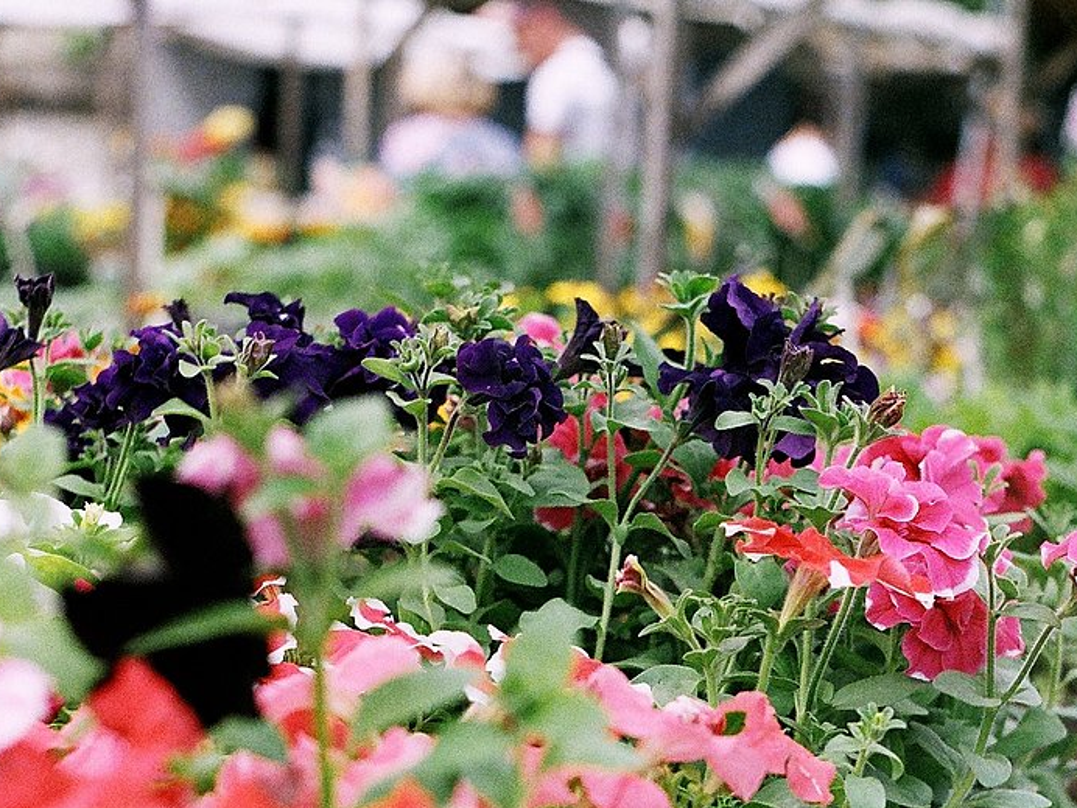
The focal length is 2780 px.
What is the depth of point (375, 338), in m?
1.523
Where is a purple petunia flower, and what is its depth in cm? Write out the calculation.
Pixel: (758, 369)
Opposite edges: (662, 388), (852, 355)
Apparent size = √((852 − 662)² + (388 − 355)²) = 193 px
Physical size ≈ 10.3 cm
Depth = focal length × physical size / apparent size = 2780 × 10.3 / 193 = 148.4 cm
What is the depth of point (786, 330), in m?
1.481
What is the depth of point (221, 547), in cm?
107.9
